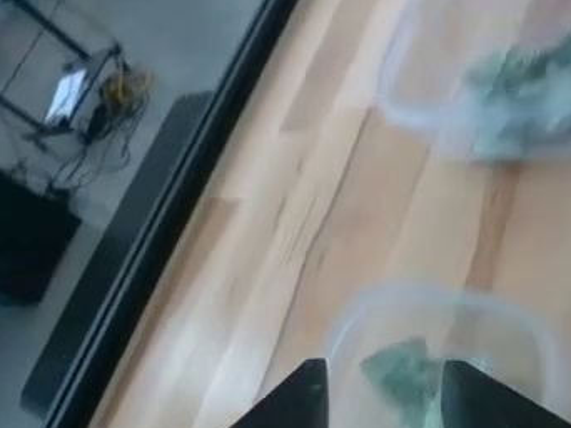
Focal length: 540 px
Measured left/right from the fingertips, the wrapper near 404,387 sits 0.014 m to the right.
Along the gripper's pointing direction, the wrapper near 404,387 lies ahead of the fingertips by 0.079 m.
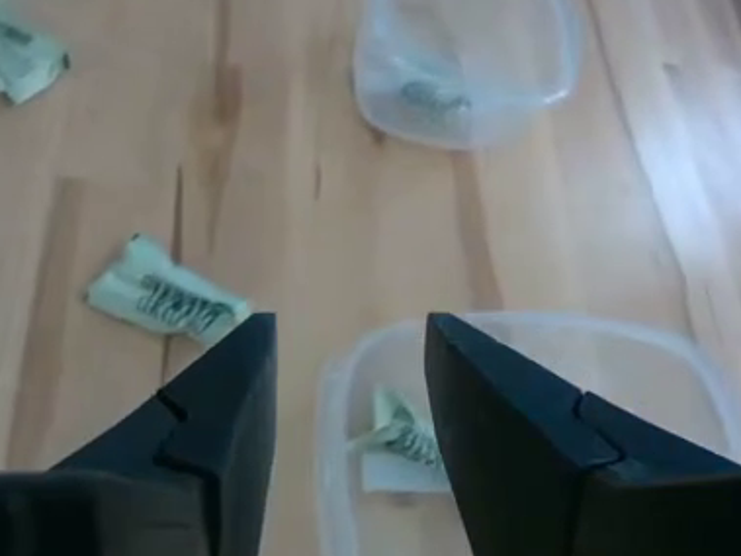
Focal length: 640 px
Measured left/right from the fingertips, the smaller tub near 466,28 sits 0.070 m to the right.
Along the gripper's pointing direction, the smaller tub lies ahead of the fingertips by 0.244 m.
